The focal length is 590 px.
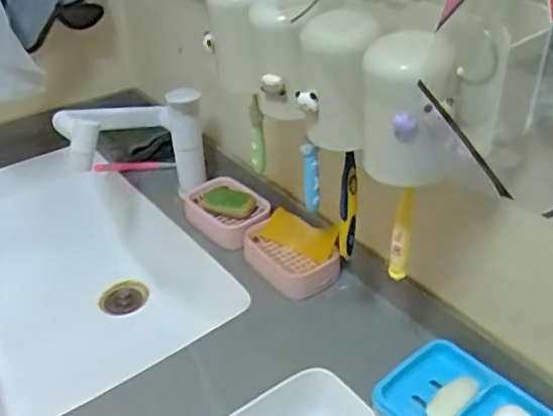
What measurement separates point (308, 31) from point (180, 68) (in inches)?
24.61

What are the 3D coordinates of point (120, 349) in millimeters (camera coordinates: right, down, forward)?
(-237, 215, 892)

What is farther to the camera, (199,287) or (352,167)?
(199,287)

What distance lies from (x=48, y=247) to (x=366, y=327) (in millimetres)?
549

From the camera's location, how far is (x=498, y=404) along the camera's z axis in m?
0.56

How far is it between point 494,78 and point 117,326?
70.7 cm

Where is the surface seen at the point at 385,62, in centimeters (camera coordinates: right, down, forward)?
(7.6, -10.1, 40.9)

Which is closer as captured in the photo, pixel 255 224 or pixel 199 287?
pixel 255 224

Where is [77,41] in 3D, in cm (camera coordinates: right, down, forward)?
(-32.8, -27.3, 96.9)

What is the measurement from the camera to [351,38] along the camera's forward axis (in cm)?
42.0

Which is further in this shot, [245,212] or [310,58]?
[245,212]

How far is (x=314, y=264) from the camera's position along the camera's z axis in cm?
74.4

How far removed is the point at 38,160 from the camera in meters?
1.01

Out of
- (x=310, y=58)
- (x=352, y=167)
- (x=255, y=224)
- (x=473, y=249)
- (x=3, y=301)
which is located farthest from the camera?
(x=3, y=301)

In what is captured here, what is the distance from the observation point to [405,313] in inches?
27.82

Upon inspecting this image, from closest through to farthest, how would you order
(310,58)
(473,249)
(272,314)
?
(310,58) < (473,249) < (272,314)

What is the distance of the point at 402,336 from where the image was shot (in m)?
0.70

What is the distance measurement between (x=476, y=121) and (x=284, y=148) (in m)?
0.34

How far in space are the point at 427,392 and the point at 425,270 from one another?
0.13m

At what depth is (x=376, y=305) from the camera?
71.7 centimetres

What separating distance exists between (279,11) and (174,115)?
39.3 cm

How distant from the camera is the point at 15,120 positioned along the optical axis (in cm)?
101.0

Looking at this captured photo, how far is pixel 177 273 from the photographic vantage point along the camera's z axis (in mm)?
950
